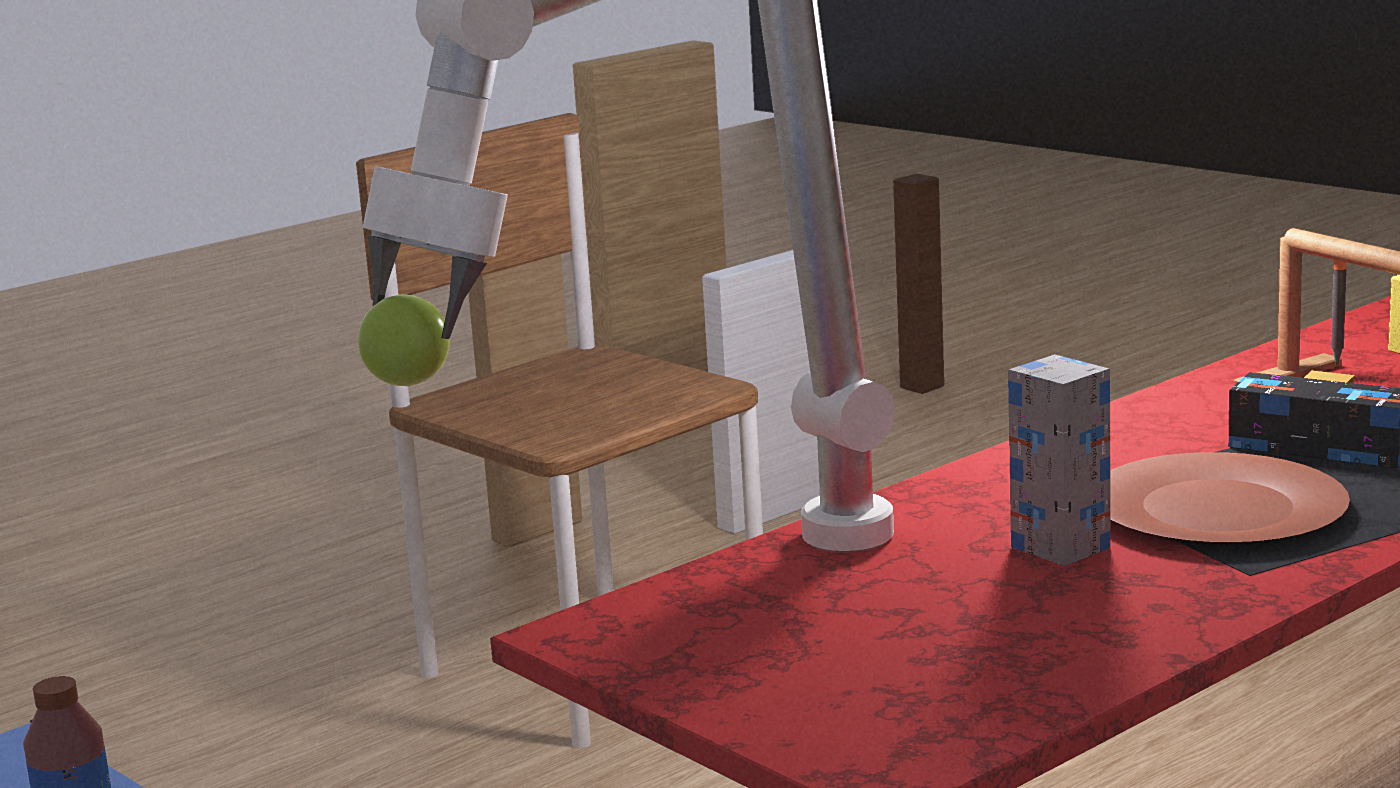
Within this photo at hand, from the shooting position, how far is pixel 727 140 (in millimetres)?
7585

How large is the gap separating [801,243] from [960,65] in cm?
526.9

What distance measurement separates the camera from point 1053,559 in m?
2.220

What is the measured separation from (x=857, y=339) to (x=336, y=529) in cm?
216.3

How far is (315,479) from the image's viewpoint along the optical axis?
447.6 centimetres

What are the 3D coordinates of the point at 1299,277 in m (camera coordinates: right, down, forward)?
(0.738, -0.143, 2.693)

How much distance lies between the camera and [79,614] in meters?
3.868

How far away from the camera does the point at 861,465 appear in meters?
2.273

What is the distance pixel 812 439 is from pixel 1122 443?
1.601 m

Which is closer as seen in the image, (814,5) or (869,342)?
(814,5)

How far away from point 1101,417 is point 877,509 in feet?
0.846

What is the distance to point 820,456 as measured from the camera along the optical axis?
2.283 meters

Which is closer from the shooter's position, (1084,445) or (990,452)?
(1084,445)

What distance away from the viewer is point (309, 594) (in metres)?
3.893

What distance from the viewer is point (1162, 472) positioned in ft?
7.933

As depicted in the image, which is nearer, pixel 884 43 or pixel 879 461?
pixel 879 461

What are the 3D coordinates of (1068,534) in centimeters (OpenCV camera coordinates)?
(37.1, 14.2, 220.2)
